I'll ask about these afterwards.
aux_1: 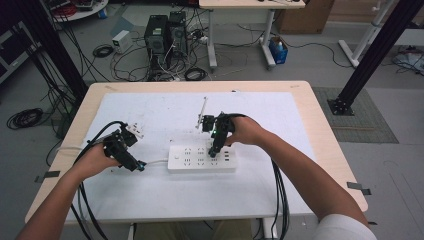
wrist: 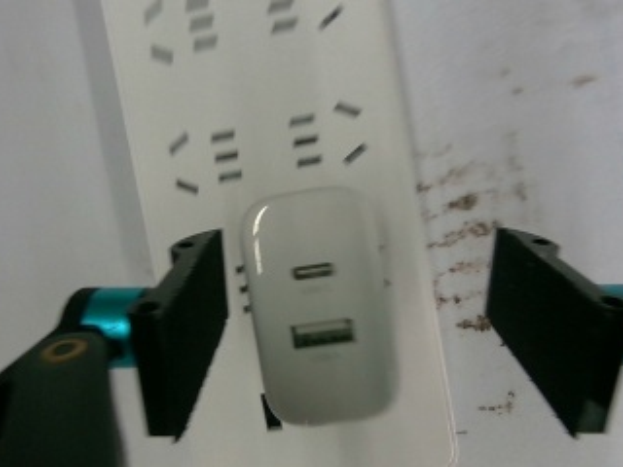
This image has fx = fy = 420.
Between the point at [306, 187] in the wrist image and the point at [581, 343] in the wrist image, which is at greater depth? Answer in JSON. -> {"estimate": "point at [306, 187] in the wrist image"}
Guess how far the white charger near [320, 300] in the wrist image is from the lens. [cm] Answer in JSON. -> {"estimate_cm": 12}
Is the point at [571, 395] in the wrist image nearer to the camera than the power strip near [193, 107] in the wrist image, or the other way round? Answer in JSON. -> {"estimate": "point at [571, 395] in the wrist image"}
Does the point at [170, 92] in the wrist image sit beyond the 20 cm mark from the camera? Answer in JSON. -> {"estimate": false}
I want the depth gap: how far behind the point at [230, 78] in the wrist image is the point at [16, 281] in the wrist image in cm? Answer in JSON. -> {"estimate_cm": 4}
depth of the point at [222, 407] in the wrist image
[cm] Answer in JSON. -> {"estimate_cm": 14}
